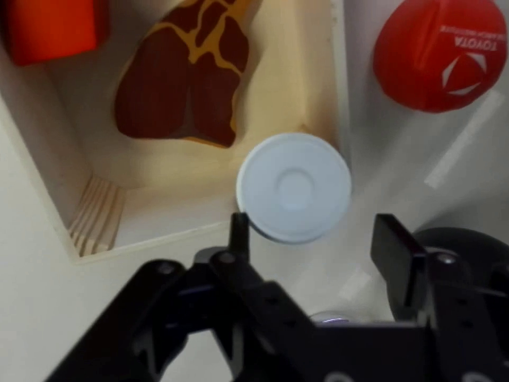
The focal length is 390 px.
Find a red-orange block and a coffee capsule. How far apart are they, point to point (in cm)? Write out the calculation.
Red-orange block: at (57, 29), depth ~ 15.2 cm
Coffee capsule: at (294, 188), depth ~ 16.4 cm
Offset in the image plane ~ 11.3 cm
Depth offset = 16.4 - 15.2 = 1.2 cm
Total distance = sqrt(offset in the image plane**2 + depth offset**2) = sqrt(11.3**2 + 1.2**2) = 11.4 cm
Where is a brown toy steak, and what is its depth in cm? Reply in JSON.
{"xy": [184, 85], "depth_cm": 19.6}
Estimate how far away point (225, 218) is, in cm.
19.0
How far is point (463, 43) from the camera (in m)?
0.17
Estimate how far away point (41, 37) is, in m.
0.15
